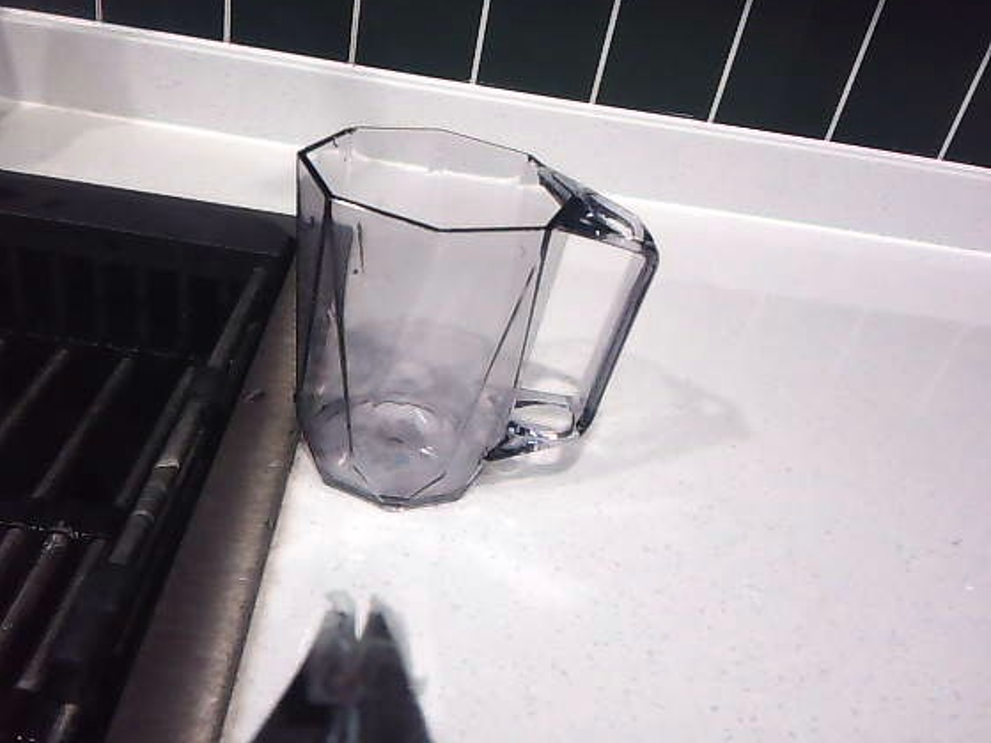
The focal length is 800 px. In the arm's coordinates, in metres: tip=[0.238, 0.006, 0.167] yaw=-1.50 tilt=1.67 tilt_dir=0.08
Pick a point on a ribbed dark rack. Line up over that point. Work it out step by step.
Ribbed dark rack: pixel (15, 460)
Going straight down, the gripper lands: below the image
Offset right in the image ≈ -0.150 m
Offset up in the image ≈ 0.206 m
Image right, in the arm's axes = (cos(yaw), sin(yaw)) = (cos(-1.50), sin(-1.50)) = (0.071, -0.997)
Image up, in the arm's axes = (-sin(yaw), cos(yaw)) = (0.997, 0.071)
Move = offset right × image right + offset up × image up = -0.150 × (0.071, -0.997) + 0.206 × (0.997, 0.071) = (0.195, 0.164) m
Target = tip + move = (0.238, 0.006) + (0.195, 0.164) = (0.433, 0.170) m
Distance to move = √(0.195² + 0.164²) = 0.255 m
Lined up already (within 0.02 m)? 0.255 ≥ 0.02, so no
